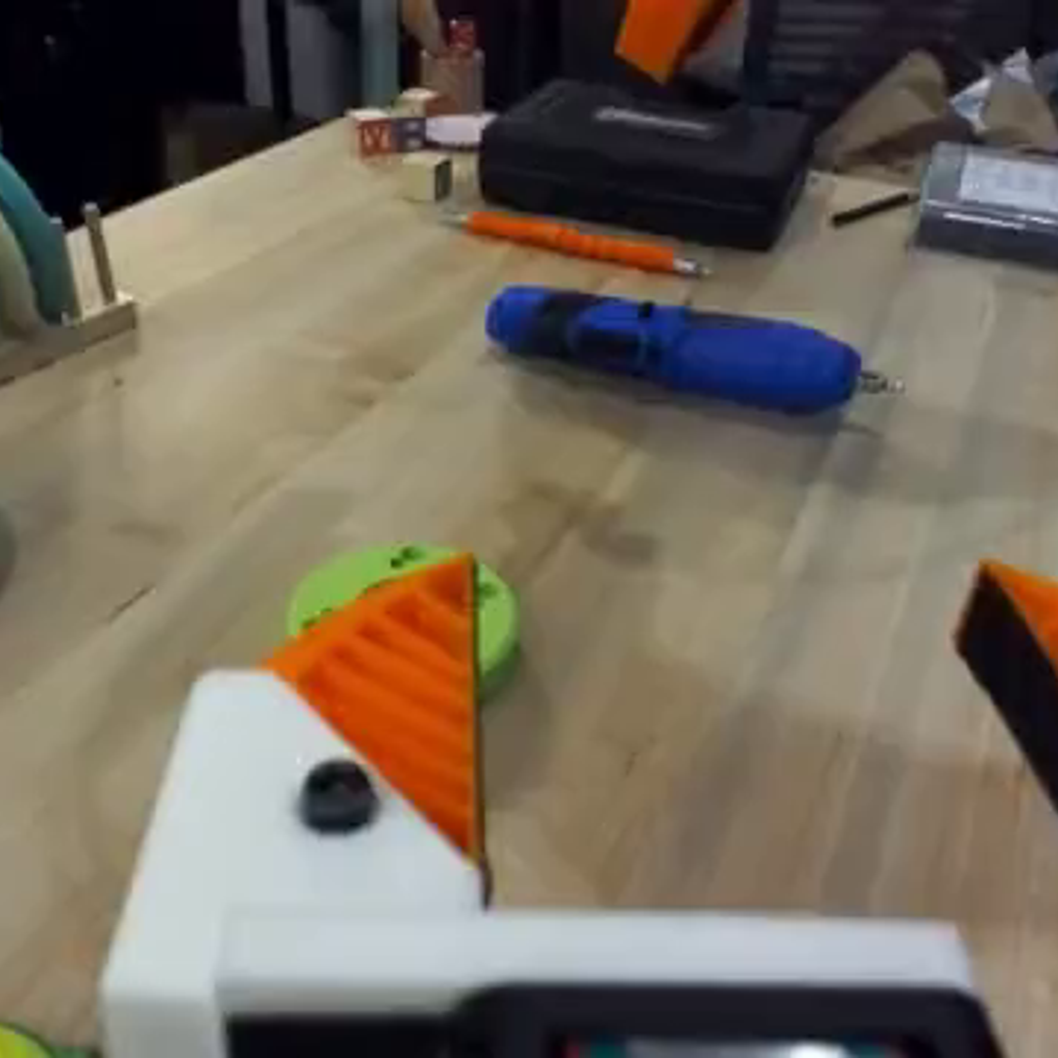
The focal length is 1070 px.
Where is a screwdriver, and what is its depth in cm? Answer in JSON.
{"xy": [677, 348], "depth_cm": 58.0}
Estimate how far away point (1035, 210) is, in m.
0.773
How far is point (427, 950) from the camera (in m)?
0.104
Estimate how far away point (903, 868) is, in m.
0.345
